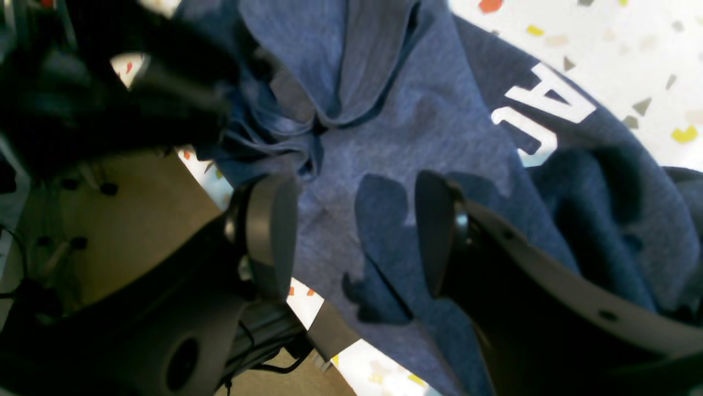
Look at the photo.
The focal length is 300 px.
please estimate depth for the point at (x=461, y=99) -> approx. 7.2 in
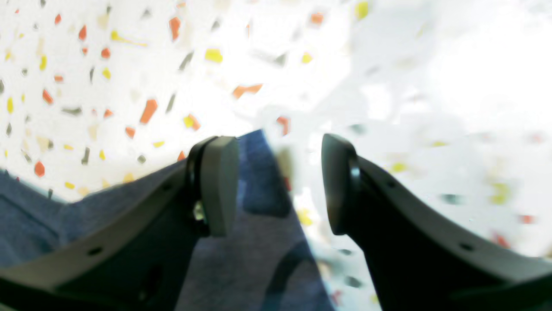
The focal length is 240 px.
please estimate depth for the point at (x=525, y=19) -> approx. 4.5 in
